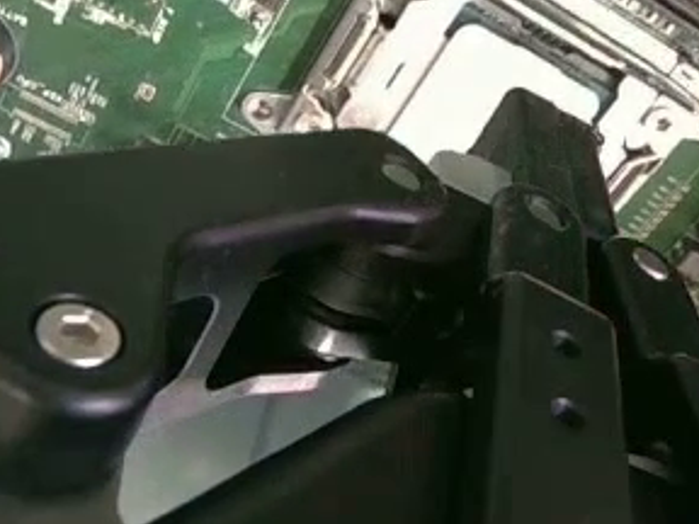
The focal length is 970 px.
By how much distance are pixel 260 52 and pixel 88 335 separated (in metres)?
0.165

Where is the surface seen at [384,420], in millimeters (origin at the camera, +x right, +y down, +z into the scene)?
(3, 14, 87)

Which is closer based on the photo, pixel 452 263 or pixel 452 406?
pixel 452 406

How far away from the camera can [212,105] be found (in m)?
0.242

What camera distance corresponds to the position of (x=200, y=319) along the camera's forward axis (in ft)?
0.326

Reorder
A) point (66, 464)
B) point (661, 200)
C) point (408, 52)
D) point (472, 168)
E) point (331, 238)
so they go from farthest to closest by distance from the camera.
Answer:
point (661, 200) > point (408, 52) > point (472, 168) > point (331, 238) > point (66, 464)

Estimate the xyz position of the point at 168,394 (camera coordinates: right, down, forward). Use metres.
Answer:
(-0.018, 0.013, 0.099)

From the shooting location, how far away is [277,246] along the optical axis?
10.0cm

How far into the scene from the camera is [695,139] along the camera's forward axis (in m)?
0.230

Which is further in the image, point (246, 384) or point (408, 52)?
point (408, 52)

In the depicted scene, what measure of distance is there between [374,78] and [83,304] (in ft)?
0.509

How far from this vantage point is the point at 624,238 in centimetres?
12.9

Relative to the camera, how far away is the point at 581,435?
8.3 cm

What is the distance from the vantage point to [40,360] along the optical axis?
0.237 ft

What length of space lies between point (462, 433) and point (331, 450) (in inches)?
0.51

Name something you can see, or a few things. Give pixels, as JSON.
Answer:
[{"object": "cpu", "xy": [523, 73]}]

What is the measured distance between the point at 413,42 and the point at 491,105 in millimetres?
24

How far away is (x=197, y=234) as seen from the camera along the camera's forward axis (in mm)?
91
